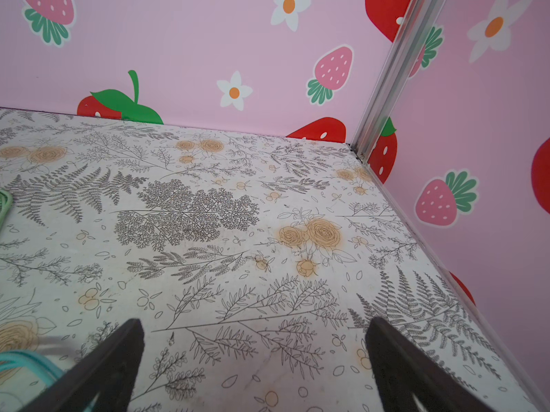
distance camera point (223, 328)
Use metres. It's roughly 0.180 m from the lens.
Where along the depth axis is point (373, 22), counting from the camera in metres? Roughly 0.385 m.
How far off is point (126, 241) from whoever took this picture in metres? I'd estimate 0.213 m.
